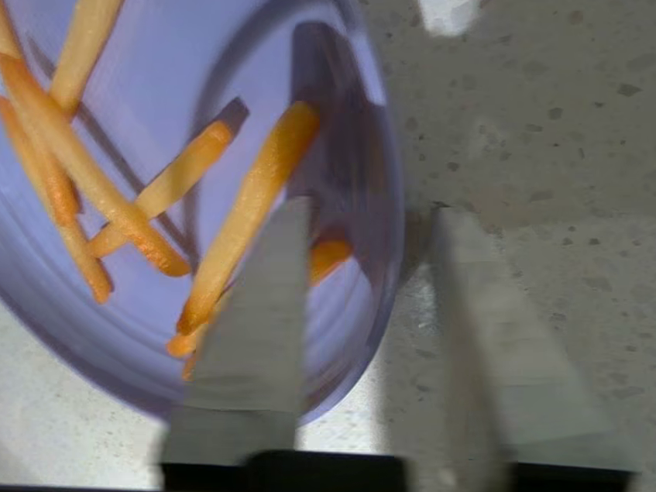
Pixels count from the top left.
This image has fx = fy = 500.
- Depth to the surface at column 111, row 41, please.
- The estimated depth of the surface at column 111, row 41 from the camera is 0.147 meters.
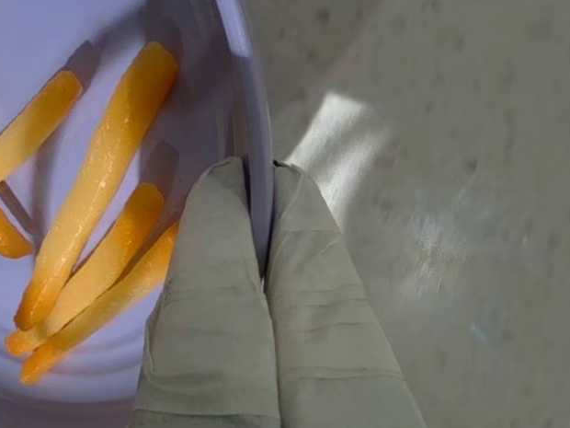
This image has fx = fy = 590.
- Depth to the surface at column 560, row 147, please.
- The estimated depth of the surface at column 560, row 147 from the camera is 0.171 meters.
